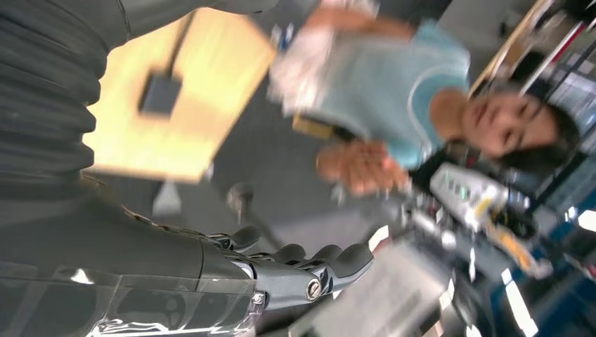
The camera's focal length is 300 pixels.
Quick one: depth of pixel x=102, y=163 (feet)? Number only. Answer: 1.5
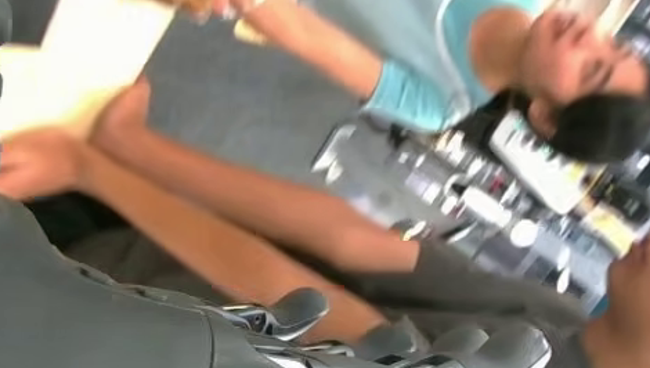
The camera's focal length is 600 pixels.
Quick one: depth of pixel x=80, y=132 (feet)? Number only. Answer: 2.2
